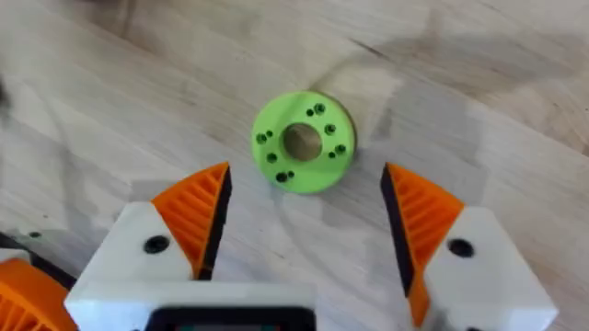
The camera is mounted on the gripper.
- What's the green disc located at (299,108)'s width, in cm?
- Close to 9 cm.
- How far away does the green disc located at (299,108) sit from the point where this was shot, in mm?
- The camera is 280 mm from the green disc located at (299,108).
